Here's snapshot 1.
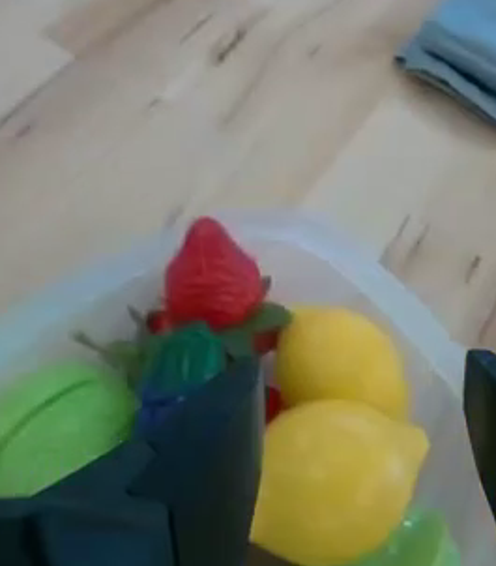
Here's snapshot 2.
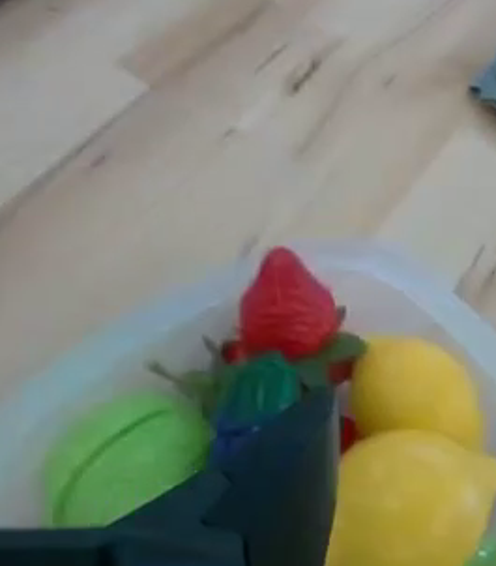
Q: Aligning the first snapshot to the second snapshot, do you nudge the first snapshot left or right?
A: Right
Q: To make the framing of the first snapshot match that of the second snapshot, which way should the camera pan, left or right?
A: Left
